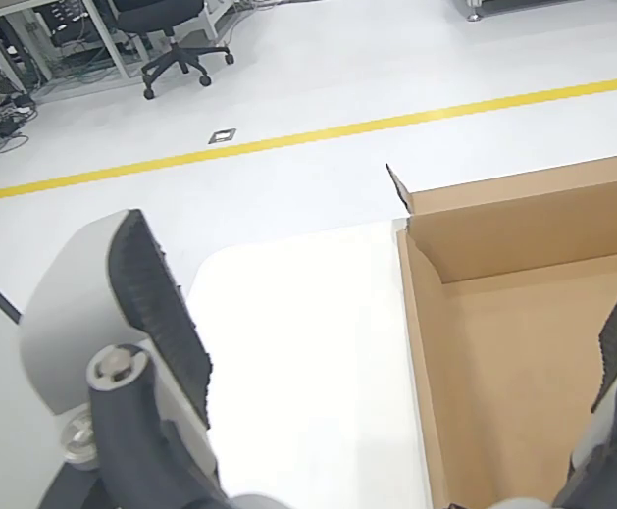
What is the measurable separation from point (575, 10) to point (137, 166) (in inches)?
103.73

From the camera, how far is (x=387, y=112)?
7.216 feet

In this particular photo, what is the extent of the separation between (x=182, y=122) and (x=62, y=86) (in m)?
1.662

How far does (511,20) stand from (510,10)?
16.6 cm

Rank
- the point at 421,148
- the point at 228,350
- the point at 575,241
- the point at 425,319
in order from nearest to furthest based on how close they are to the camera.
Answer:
1. the point at 425,319
2. the point at 575,241
3. the point at 228,350
4. the point at 421,148

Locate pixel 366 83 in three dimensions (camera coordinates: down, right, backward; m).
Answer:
(-0.926, 0.309, -2.489)

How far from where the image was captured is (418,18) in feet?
9.833

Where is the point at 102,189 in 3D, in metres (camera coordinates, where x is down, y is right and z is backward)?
(-0.311, -0.974, -2.375)

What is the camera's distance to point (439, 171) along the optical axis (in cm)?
177.3

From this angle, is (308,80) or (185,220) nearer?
(185,220)

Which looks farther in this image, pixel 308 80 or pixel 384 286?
pixel 308 80

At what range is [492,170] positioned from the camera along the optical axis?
168.6cm

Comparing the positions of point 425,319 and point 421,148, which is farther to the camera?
point 421,148

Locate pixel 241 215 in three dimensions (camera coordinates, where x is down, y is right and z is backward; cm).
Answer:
(-15.6, -25.9, -191.2)

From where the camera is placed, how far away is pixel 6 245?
2240mm

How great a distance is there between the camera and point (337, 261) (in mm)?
470

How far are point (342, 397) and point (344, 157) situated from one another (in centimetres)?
174.0

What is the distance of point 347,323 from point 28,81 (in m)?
4.468

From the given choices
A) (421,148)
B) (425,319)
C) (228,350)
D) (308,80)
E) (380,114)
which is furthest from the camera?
(308,80)

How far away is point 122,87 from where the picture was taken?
134.38 inches

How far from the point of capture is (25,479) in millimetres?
560

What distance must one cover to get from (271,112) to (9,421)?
2.183 metres

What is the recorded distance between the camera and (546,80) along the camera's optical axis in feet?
6.699
